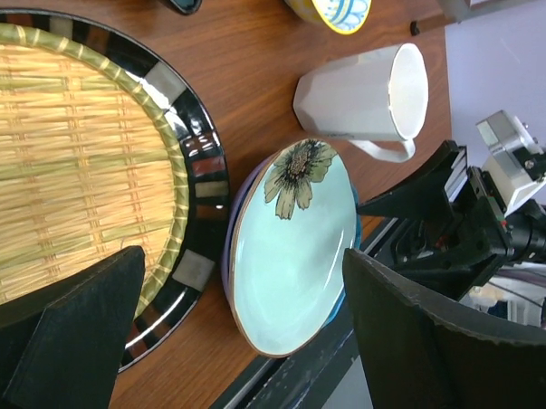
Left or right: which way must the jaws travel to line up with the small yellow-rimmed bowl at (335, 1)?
Right

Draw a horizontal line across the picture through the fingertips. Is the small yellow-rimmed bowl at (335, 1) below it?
No

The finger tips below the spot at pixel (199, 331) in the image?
No

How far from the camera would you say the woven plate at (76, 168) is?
0.200 m

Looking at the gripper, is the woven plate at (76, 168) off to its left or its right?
Left

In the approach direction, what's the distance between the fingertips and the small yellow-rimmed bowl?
0.316 m

